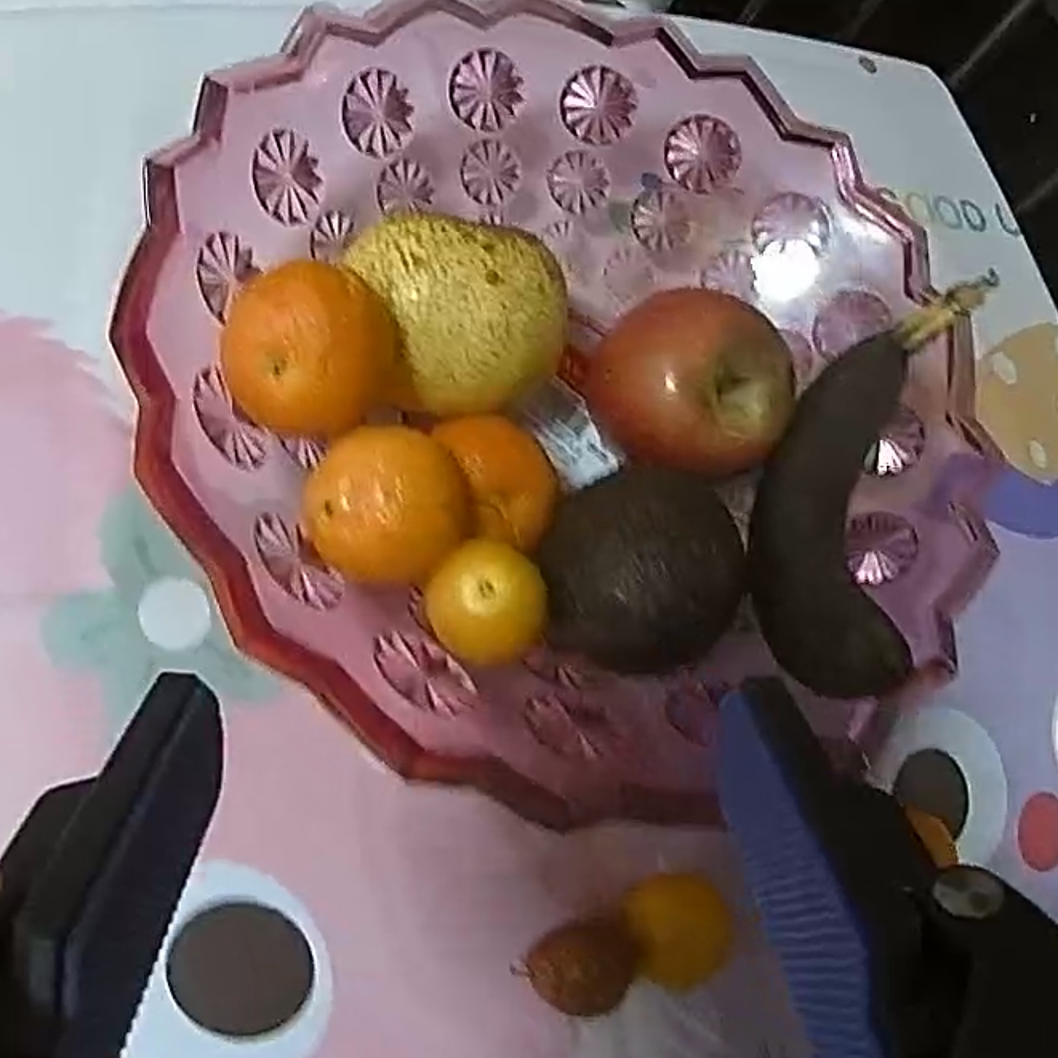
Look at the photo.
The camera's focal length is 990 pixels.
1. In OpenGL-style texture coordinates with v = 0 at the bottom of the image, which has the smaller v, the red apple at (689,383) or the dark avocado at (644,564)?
The dark avocado
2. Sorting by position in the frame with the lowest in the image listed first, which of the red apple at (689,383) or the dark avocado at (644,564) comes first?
The dark avocado
